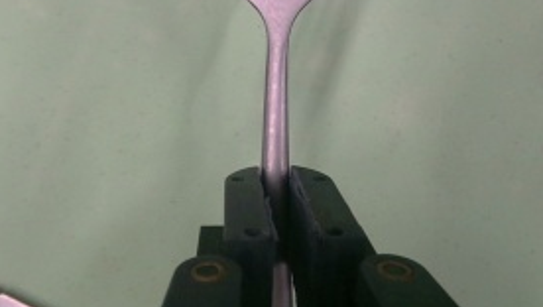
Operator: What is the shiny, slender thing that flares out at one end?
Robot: It looks like a metal utensil, such as a spoon or fork, with only part of it in view.
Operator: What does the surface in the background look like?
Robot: It is a plain, pale green surface.
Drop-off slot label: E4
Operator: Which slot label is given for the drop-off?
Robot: The drop-off slot label is E4.
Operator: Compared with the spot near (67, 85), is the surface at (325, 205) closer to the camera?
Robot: Yes
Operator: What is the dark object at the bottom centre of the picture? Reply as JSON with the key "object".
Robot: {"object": "gripper"}
